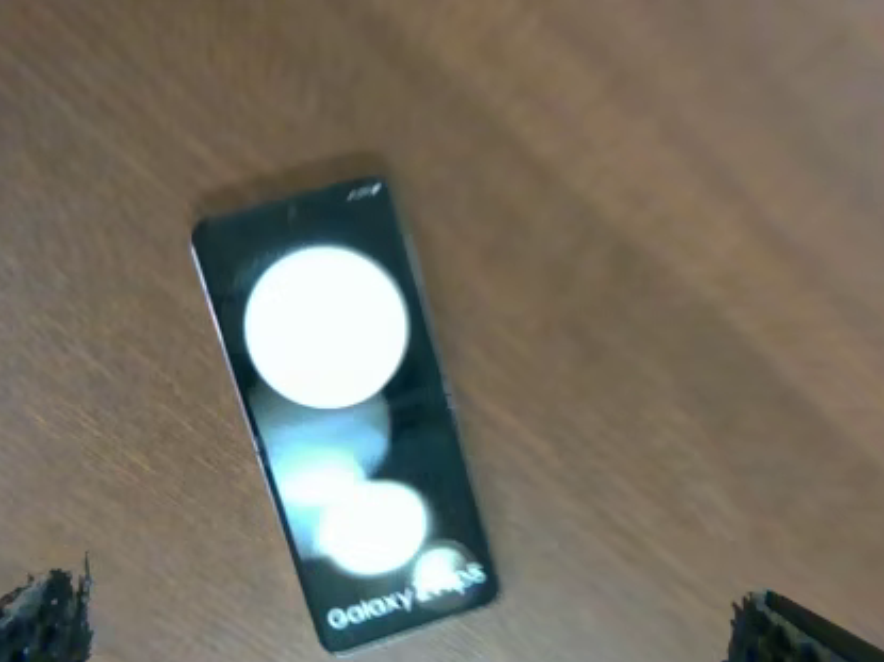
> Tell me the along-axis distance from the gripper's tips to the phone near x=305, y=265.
about 16.7 centimetres
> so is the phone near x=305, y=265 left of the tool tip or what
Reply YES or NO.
YES
